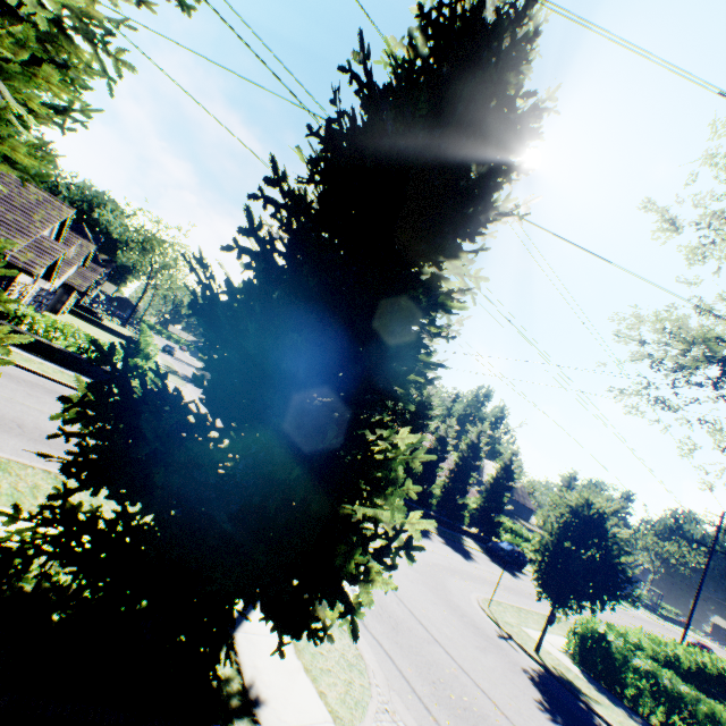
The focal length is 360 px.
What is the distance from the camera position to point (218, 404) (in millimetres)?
5340

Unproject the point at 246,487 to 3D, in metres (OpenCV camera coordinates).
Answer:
(-1.69, 1.81, 5.28)

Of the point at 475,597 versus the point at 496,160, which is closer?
the point at 496,160

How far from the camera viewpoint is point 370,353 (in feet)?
15.1

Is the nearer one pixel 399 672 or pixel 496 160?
pixel 496 160

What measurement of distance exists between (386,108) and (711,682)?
41222 millimetres

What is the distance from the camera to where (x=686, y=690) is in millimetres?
12250

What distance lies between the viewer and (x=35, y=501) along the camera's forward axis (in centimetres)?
678

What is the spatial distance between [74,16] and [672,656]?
32.7 metres

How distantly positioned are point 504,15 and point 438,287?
5.92 metres

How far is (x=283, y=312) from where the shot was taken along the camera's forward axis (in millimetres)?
4570

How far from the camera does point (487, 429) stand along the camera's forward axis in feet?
120

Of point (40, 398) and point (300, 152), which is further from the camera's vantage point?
point (40, 398)

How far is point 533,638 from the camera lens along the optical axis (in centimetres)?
1487

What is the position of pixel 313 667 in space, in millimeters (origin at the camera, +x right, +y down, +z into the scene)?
(-869, 5362, 6391)

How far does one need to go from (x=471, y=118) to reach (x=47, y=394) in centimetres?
1571

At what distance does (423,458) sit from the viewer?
151 inches

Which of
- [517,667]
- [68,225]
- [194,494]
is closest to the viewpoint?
[194,494]

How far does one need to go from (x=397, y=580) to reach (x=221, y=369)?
11921 mm

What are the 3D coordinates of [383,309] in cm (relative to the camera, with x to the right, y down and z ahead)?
(24, -61, 412)

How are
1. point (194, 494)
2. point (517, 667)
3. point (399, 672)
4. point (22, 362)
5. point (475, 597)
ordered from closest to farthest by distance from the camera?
point (194, 494) < point (399, 672) < point (517, 667) < point (22, 362) < point (475, 597)

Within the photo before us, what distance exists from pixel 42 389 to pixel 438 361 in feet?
48.4

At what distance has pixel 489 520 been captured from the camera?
126ft
